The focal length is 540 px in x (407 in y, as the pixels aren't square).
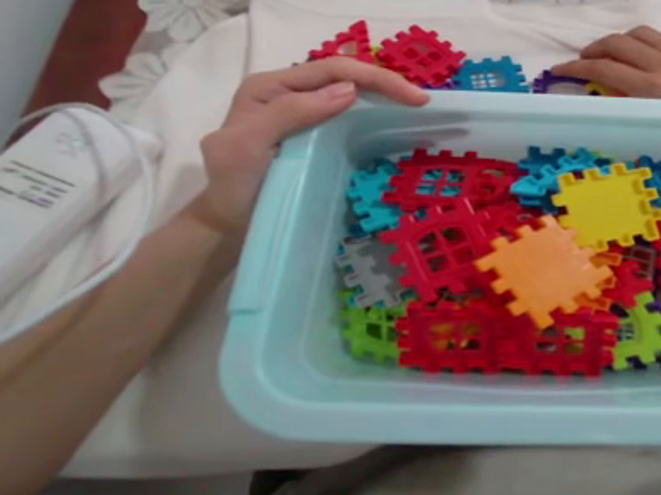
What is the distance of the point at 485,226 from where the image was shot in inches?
10.06

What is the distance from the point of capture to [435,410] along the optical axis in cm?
22.2

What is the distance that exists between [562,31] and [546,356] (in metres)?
0.289

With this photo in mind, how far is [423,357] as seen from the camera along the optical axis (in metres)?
0.290

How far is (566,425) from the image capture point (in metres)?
0.208

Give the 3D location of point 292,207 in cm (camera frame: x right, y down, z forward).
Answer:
(-1.5, -2.3, 24.7)

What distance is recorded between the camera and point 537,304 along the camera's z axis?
0.240 metres

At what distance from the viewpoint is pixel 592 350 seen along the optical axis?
255mm

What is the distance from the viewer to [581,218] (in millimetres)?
250

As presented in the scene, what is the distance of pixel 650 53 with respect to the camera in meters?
0.276

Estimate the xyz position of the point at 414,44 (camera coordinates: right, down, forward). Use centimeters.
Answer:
(5.0, -18.5, 35.6)

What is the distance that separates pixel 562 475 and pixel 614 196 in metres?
0.322

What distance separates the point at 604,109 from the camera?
217 mm

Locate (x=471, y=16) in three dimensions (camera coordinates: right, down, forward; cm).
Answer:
(9.2, -21.9, 35.3)
